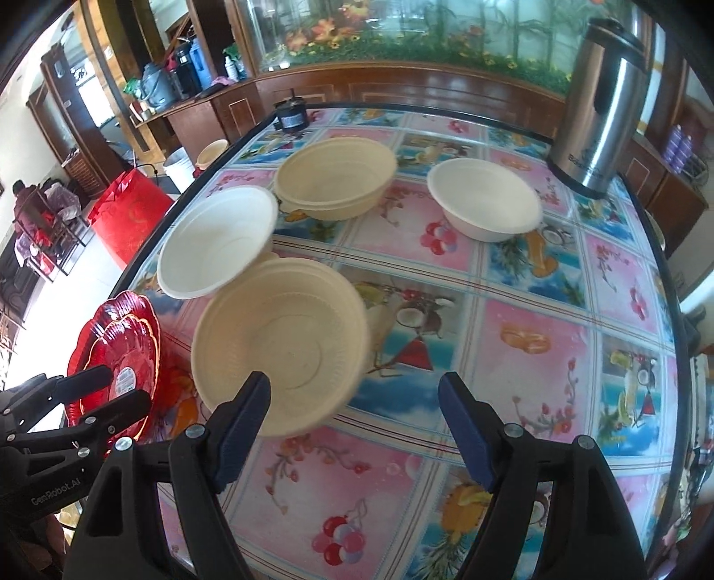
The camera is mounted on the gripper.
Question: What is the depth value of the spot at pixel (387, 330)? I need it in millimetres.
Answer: Approx. 233 millimetres

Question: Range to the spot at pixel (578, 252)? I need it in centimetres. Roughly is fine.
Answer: Approx. 25 centimetres

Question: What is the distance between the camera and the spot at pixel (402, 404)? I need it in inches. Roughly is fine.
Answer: Approx. 8 inches

